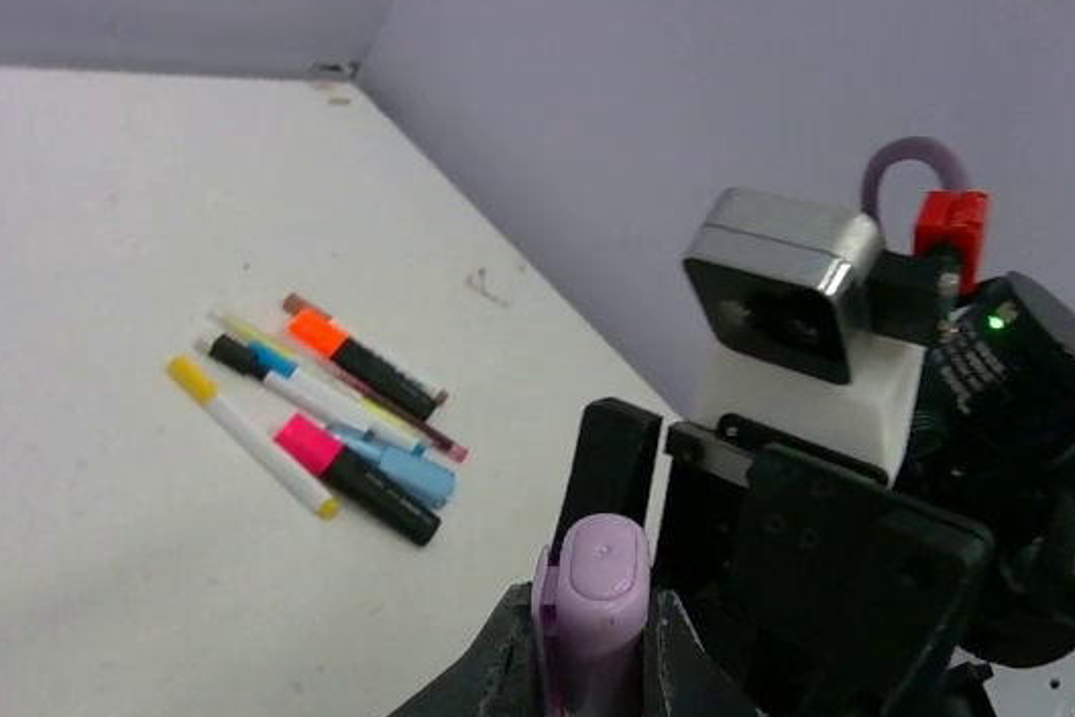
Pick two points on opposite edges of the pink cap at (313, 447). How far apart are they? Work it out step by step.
Physical span ≈ 3.2 cm
Endpoints: (285, 425), (330, 461)
Span in the image = √((330 - 285)² + (461 - 425)²) = 58 px
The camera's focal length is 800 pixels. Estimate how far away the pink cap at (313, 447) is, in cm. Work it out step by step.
Distance = focal length · physical span / span in the image = 800 · 3.2 / 58 = 44.1 cm
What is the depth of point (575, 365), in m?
0.70
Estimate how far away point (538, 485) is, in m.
0.57
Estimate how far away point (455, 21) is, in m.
0.77
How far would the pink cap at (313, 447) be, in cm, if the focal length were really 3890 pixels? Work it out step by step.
Distance = focal length · physical span / span in the image = 3890 · 3.2 / 58 = 214.6 cm
